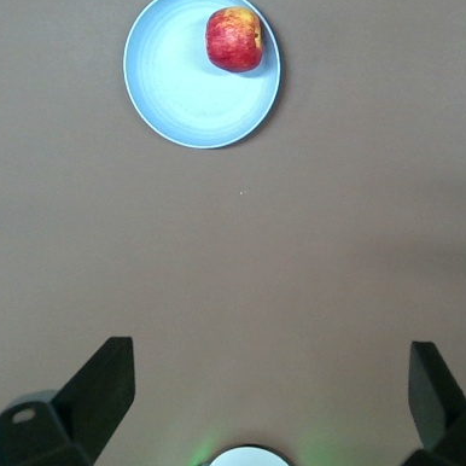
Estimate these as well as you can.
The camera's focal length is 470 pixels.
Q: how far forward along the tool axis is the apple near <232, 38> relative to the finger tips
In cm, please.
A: 38.6
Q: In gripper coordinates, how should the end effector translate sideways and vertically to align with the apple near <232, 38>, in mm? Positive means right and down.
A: -70, -203
